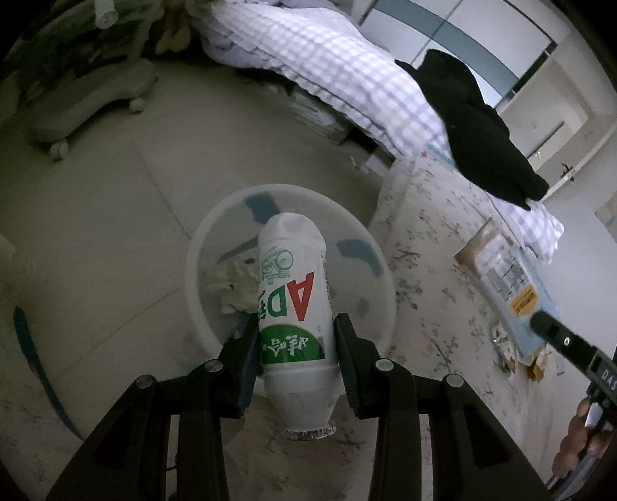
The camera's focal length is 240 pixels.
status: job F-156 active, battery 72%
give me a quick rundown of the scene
It's a dim bedroom-like space with a bed at the top and a patterned tabletop on the right with a few items on it. A round whitish bin sits on the floor below the gripper. A hand and part of another black device show at the right edge.
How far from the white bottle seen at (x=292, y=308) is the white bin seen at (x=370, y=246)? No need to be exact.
About 14 centimetres apart.
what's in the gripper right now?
A white plastic bottle with green and red printing is held between the jaws.
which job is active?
The active job is F-156.
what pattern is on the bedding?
Checks
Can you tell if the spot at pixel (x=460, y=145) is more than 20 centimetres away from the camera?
yes
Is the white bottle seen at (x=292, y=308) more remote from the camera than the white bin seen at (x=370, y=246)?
no
